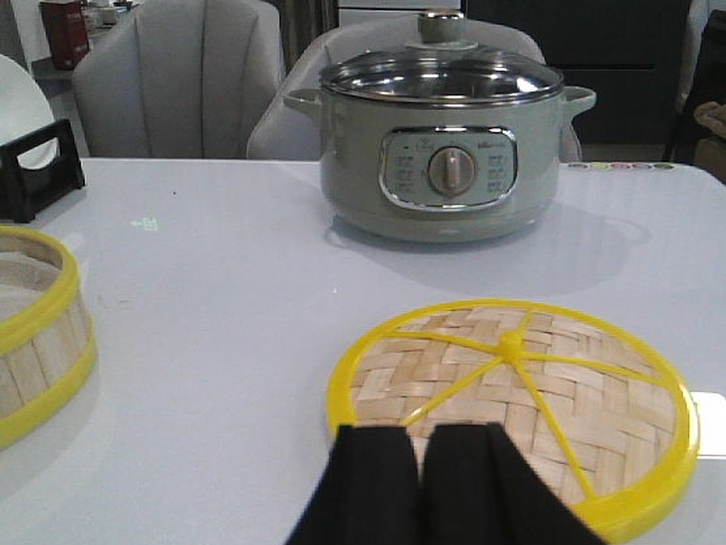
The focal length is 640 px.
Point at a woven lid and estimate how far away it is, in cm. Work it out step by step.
Location: (593, 405)
Endpoints: (369, 334), (692, 466)
Size in pixels = sqrt((692 - 369)**2 + (466 - 334)**2) = 349 px
Physical size ~ 21.2 cm
Distance from the camera = focal length * physical size / size in pixels = 640 * 21.2 / 349 = 38.9 cm
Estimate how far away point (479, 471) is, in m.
0.101
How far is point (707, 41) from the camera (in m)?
2.155
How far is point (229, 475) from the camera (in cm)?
35.2
